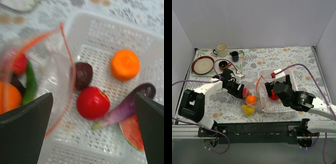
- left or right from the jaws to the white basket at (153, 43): right
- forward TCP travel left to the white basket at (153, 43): 9in
